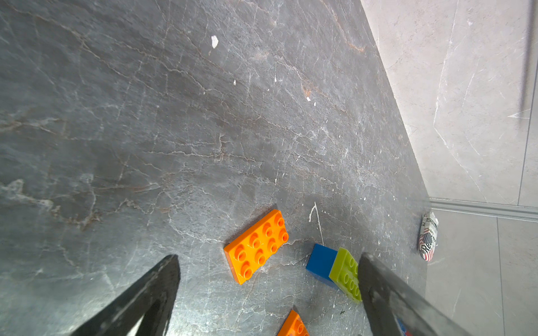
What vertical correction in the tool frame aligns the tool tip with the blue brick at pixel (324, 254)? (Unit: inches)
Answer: Down 4.2 inches
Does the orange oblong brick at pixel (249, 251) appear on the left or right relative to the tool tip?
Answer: Left
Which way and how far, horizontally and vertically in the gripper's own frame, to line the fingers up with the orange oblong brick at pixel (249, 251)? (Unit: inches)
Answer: Left 0.6 inches and down 2.1 inches
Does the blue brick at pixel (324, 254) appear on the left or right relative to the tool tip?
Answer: Right
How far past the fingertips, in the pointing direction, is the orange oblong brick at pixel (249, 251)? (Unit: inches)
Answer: Around 2.0 inches
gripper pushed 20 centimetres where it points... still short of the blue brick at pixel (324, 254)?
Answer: No
